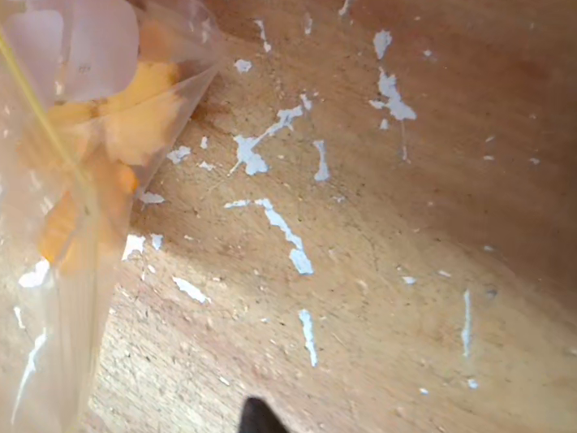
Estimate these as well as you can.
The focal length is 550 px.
- Check whether the distance from the camera to pixel 216,163 exceeds 110mm.
- Yes.
- How far back from the lens is pixel 525,86? Tell me briefly.
- Close to 222mm.
- Roughly how far is pixel 271,304 from pixel 381,49 in the actual scene? Tell me briefly.
- 100mm or so.
